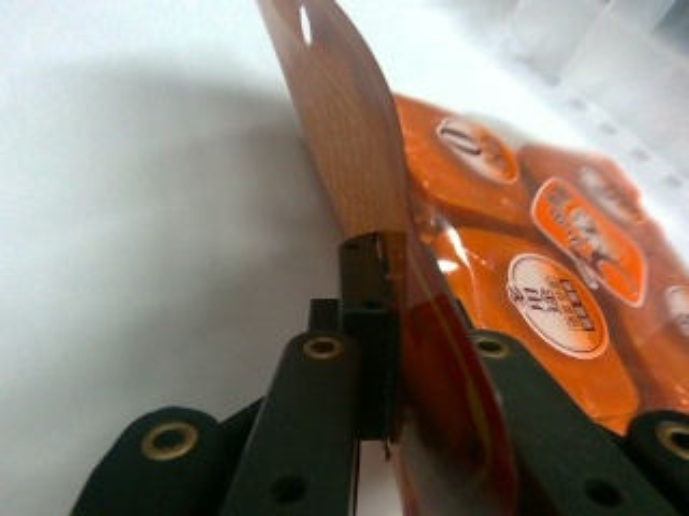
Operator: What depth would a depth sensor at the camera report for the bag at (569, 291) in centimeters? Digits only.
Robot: 16.1
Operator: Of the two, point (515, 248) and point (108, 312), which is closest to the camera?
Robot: point (108, 312)
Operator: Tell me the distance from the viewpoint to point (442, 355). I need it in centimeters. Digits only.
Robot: 6.9
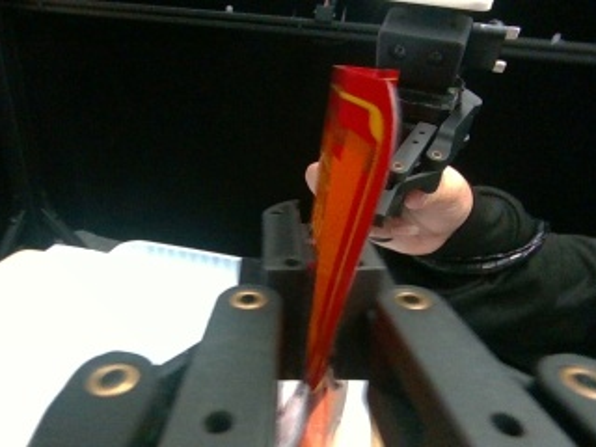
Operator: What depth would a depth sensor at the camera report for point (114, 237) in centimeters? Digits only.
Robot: 151.6
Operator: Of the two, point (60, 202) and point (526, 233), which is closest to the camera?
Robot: point (526, 233)
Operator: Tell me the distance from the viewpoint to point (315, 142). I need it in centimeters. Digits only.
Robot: 119.5
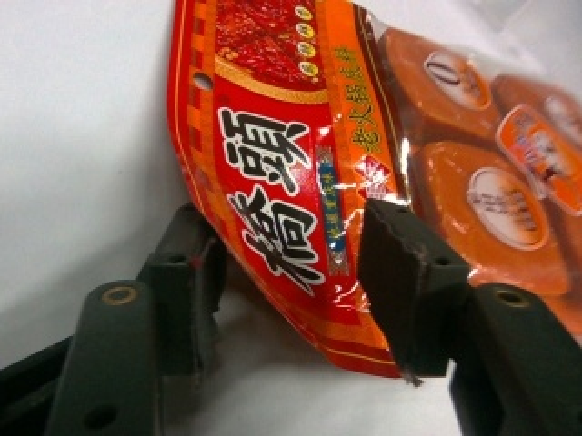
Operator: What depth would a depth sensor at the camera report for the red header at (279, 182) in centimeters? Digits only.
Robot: 12.5
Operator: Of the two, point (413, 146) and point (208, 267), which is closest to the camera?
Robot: point (208, 267)
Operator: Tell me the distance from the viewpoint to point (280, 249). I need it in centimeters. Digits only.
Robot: 11.5
